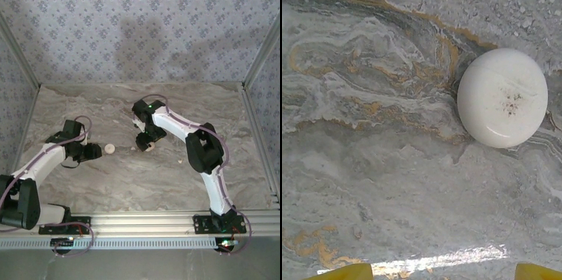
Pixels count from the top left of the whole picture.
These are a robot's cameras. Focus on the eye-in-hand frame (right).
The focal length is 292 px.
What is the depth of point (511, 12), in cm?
15.6
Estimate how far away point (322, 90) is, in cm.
13.0
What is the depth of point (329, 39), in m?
0.127
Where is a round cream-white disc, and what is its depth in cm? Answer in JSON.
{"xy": [503, 98], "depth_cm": 13.9}
